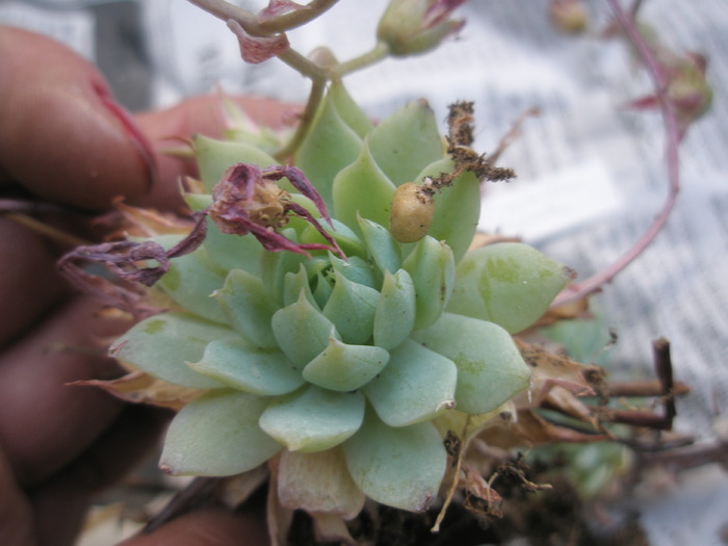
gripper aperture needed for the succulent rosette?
4.6 cm.

